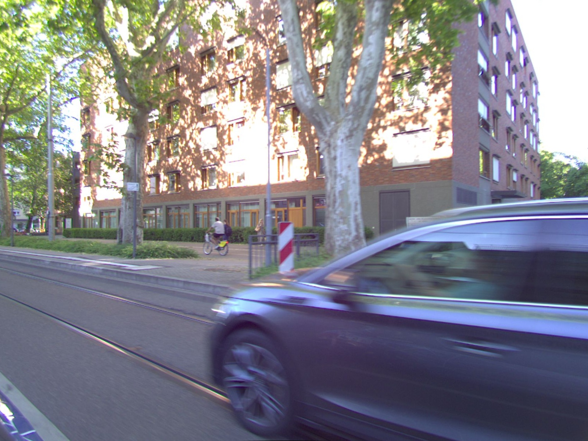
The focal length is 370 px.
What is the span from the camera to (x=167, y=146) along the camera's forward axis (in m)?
33.2

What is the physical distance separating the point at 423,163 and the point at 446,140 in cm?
147

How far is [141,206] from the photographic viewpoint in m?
15.5

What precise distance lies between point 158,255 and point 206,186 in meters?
17.0

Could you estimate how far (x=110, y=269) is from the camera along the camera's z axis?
10421mm

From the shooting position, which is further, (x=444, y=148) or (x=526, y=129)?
(x=526, y=129)

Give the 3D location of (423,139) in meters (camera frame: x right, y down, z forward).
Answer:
(6.58, -4.00, 18.72)

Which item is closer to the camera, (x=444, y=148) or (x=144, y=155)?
(x=144, y=155)

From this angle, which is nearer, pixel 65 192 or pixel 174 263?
pixel 174 263

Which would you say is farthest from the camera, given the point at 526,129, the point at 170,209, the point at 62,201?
the point at 62,201

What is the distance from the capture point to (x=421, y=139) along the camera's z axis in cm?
1880

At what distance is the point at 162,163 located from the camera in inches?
1320

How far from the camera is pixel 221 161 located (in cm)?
2846

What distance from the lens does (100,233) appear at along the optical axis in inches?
1456

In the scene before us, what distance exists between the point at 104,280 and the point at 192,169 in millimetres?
22279

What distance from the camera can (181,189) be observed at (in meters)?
31.7

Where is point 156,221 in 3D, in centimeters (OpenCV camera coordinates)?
(-1309, 10, 3468)

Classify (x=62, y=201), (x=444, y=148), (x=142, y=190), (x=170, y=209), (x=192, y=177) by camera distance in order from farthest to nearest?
(x=62, y=201) > (x=170, y=209) > (x=192, y=177) > (x=444, y=148) > (x=142, y=190)

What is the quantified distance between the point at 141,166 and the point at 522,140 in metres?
38.5

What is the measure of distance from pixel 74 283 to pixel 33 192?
174 ft

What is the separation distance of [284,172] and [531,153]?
36.6 metres

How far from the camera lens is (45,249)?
19.4 meters

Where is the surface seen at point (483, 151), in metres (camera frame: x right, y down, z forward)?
(12.52, -4.42, 24.39)
